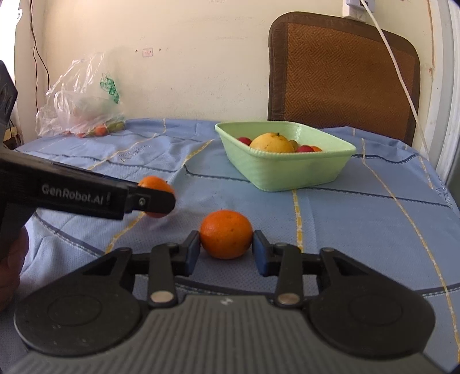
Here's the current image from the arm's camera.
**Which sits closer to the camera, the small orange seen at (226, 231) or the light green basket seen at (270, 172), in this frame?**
small orange

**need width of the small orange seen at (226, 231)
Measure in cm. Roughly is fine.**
3

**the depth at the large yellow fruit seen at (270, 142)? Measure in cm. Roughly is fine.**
25

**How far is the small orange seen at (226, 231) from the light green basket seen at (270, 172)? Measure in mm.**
118

